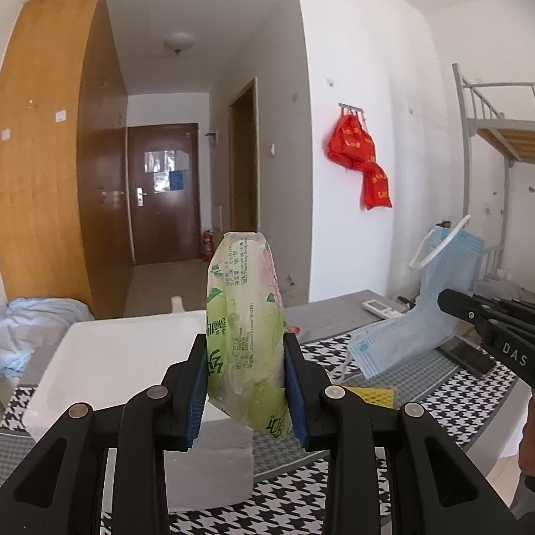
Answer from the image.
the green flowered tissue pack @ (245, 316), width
3.1 centimeters

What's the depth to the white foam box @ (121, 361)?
21.9 centimeters

